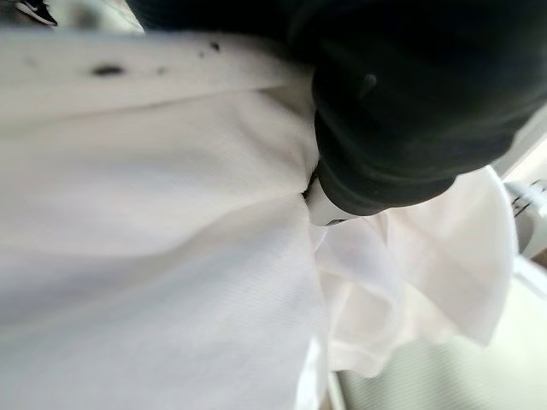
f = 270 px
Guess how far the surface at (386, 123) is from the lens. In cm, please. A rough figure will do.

Close to 8 cm.

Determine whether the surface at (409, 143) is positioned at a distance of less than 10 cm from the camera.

yes

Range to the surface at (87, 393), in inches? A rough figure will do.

Maybe 4 in.

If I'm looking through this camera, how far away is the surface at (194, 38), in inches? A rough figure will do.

Roughly 3 in.

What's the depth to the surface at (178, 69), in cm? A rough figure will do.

The camera is 8 cm from the surface at (178, 69).

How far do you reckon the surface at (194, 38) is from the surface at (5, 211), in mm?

Around 74 mm, point to point.

